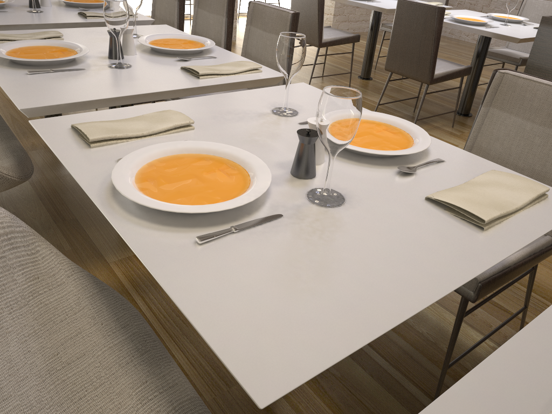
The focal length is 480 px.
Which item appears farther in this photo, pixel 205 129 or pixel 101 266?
pixel 101 266

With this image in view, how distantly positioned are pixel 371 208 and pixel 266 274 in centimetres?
32

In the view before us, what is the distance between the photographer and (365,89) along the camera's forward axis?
451 centimetres

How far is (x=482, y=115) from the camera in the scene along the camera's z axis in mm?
1628

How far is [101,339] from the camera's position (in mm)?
940

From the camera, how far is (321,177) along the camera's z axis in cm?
108

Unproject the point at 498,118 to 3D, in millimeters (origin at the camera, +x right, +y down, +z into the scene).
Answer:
(743, -228, 1597)

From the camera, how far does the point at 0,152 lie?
5.24ft

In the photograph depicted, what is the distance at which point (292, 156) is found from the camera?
117 centimetres

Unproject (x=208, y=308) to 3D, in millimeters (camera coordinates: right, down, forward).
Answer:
(-96, 173, 683)

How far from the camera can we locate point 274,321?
67cm

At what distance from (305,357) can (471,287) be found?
81 cm

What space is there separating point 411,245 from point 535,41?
2.09 meters

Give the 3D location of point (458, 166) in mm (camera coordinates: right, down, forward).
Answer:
(460, -52, 1205)

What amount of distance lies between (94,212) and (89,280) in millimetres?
1286

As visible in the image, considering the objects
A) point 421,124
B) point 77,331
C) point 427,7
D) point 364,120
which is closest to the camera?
point 77,331

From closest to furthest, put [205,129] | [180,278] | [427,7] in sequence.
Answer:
[180,278], [205,129], [427,7]

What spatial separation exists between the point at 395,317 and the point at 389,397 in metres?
0.93

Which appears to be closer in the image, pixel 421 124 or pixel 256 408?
pixel 256 408

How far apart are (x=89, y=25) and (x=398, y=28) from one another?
2048 millimetres

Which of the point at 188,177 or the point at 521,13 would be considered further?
the point at 521,13

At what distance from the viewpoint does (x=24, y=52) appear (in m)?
1.72

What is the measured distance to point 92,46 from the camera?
195cm
